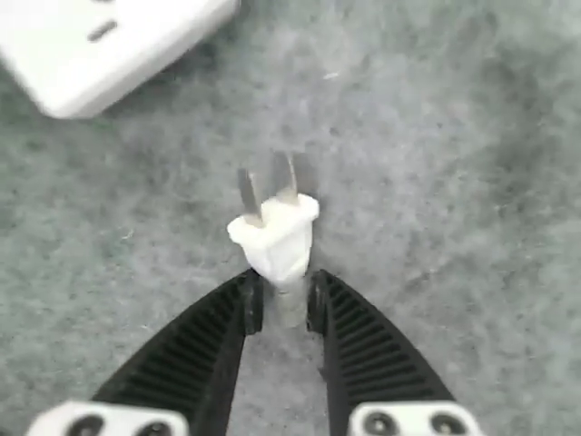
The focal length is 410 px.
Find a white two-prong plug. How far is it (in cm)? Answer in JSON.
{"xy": [273, 232], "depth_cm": 10.5}
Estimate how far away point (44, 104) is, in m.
0.083
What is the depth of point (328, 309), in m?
0.108
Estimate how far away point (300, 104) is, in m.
0.109
